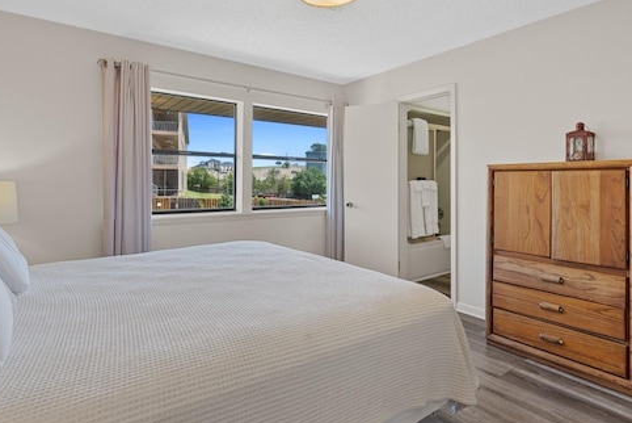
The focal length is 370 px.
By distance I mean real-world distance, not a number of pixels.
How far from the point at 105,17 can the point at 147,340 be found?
2.73 meters

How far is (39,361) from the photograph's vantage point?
3.49ft

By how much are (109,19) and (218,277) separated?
232cm

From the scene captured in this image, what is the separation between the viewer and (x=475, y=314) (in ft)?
11.3

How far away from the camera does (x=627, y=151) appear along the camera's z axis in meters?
2.48

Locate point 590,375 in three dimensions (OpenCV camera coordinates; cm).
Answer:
(166, 98, 232)

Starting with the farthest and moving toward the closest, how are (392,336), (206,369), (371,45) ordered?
(371,45), (392,336), (206,369)

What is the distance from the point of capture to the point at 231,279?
1.97 metres

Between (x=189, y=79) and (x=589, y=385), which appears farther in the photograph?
(x=189, y=79)

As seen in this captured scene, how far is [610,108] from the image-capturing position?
253 cm

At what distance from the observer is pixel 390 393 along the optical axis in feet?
4.79

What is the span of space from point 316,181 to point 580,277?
118 inches

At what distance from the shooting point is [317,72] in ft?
14.0

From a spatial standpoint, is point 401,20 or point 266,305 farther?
point 401,20

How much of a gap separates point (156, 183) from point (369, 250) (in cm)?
238

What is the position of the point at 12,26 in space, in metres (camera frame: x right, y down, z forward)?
(-2.31, -1.41, 2.74)

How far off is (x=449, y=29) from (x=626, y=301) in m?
2.29

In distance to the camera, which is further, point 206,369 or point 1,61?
point 1,61

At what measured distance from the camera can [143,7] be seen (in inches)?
103

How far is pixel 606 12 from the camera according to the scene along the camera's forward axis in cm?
249

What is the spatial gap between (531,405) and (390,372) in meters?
1.18

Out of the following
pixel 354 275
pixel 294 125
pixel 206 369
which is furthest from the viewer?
pixel 294 125

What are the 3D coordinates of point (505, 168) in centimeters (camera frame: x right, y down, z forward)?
(140, -32, 273)
